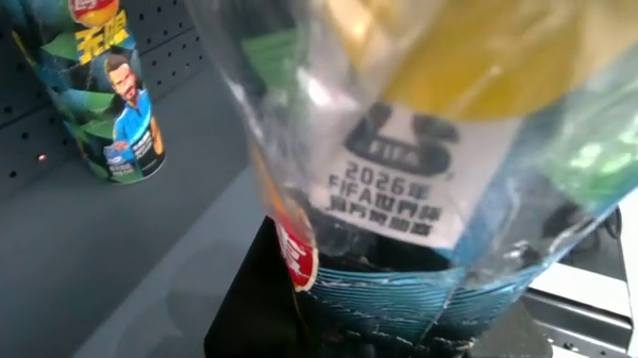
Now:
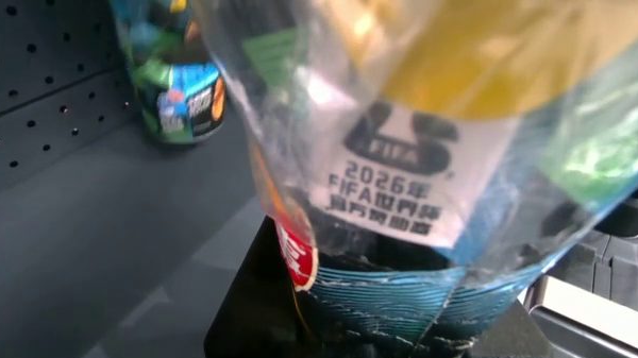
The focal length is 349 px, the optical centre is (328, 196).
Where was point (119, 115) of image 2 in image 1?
[60, 152]
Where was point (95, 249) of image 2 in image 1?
[41, 290]
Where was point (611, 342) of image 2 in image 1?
[580, 307]
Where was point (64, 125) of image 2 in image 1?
[1, 168]
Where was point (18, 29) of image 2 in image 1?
out of view
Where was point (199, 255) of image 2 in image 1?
[151, 281]
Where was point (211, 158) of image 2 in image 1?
[158, 183]
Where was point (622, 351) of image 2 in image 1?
[589, 313]
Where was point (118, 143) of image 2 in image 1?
[61, 181]
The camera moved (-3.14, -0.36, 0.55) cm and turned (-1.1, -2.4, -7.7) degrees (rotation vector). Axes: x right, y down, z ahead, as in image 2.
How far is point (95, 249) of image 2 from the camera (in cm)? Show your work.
Match in image 1: (41, 290)
Lens distortion: small
Without the rotation = (41, 290) rotated by (1.1, 2.4, 7.7) degrees = (57, 243)
Parallax in x = 57 - 95 = -38 px
Pixels from centre = 57 - 328 = -271 px
Depth = (focal length * move right - pixels from centre * move ahead) / parallax = (349 * (-3.14) - (-271) * 0.55) / (-38) = (-1095.86 - (-149.05)) / (-38) = -946.81 / (-38) = 24.9 cm
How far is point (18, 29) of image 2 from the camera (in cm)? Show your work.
Match in image 1: out of view, so can't triangulate
Depth ≈ 22.9 cm
